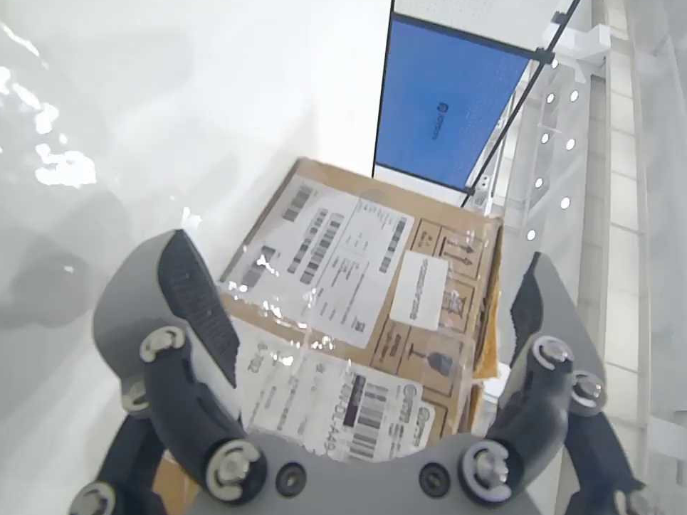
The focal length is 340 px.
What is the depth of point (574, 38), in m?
5.818
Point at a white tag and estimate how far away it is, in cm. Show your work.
Position in the image: (421, 279)
Opposite edges: (397, 285), (443, 296)
Apparent span = √((443 - 397)² + (296 - 285)²) = 47 px
Real span ≈ 3.0 cm
Distance = focal length × real span / apparent span = 340 × 3.0 / 47 = 21.7 cm
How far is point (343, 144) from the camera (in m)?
0.364
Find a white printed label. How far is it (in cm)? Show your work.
Position in the image: (320, 263)
Opposite edges: (258, 233), (389, 283)
Apparent span = √((389 - 258)² + (283 - 233)²) = 140 px
Real span ≈ 9.4 cm
Distance = focal length × real span / apparent span = 340 × 9.4 / 140 = 22.8 cm
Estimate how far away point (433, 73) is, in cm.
240.9
